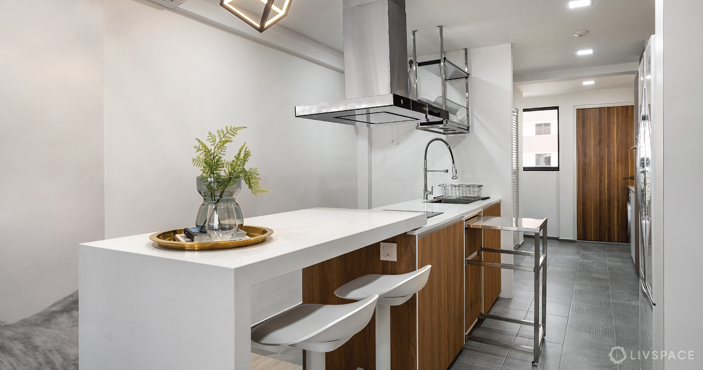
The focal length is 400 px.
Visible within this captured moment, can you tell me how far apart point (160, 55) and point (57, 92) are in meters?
0.70

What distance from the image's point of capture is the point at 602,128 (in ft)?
20.8

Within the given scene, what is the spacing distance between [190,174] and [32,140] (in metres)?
0.98

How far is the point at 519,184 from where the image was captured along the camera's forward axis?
20.0 ft

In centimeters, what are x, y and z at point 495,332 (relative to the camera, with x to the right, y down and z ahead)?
(110, 113, 305)

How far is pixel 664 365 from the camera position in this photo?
5.31 feet

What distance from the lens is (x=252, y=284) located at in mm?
1027

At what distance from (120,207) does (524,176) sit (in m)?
6.35

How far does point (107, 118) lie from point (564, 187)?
6586 mm

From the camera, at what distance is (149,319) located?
1.12 metres

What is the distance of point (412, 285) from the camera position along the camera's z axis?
1.60m

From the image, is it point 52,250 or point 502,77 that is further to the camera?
point 502,77

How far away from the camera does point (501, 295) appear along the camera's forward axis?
3928 mm

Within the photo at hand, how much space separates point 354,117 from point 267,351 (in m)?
1.75

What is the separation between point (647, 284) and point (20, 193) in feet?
10.1

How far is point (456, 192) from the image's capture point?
4078 millimetres

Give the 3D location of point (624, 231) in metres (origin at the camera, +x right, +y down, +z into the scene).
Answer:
(4.28, 0.74, 6.26)

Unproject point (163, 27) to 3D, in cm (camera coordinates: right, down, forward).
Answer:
(-125, -105, 266)

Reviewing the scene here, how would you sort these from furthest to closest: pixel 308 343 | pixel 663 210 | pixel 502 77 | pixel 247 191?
pixel 502 77, pixel 247 191, pixel 663 210, pixel 308 343

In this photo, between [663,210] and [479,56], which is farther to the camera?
[479,56]

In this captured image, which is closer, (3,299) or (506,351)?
(3,299)

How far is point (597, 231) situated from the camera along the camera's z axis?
21.2ft

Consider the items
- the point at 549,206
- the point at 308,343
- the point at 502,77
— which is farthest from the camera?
the point at 549,206
